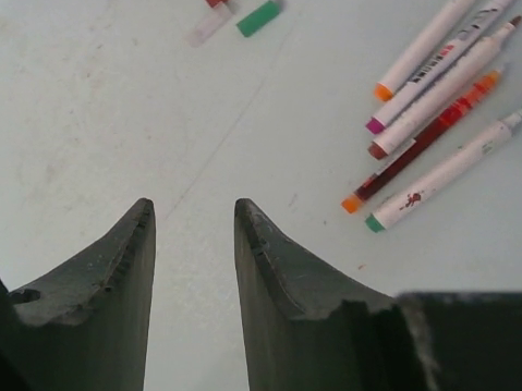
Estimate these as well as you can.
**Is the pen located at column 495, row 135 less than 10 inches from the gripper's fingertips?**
Yes.

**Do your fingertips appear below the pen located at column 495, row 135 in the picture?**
Yes.

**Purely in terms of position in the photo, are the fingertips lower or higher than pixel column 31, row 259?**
Higher.

